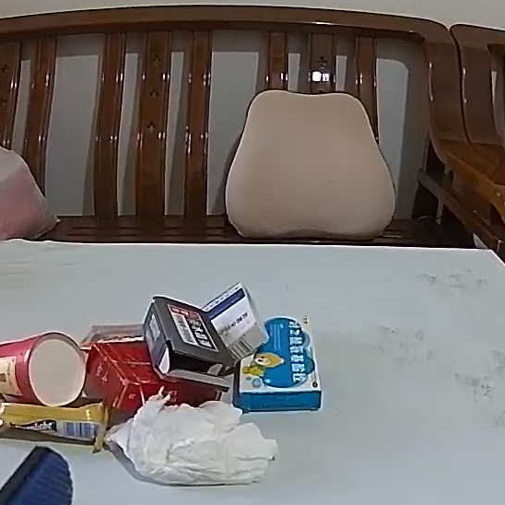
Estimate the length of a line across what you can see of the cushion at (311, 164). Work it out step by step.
Physical span ~ 38.3 cm
Endpoints: (232, 164), (386, 165)
Apparent span = sqrt((386 - 232)**2 + (165 - 164)**2) = 154 px
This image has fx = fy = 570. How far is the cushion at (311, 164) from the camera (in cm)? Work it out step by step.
Depth = focal length * physical span / apparent span = 570 * 38.3 / 154 = 141.8 cm
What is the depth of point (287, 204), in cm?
134.9
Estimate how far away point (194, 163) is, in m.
1.471
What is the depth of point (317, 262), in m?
0.689
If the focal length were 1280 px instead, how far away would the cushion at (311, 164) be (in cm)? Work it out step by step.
Depth = focal length * physical span / apparent span = 1280 * 38.3 / 154 = 318.3 cm
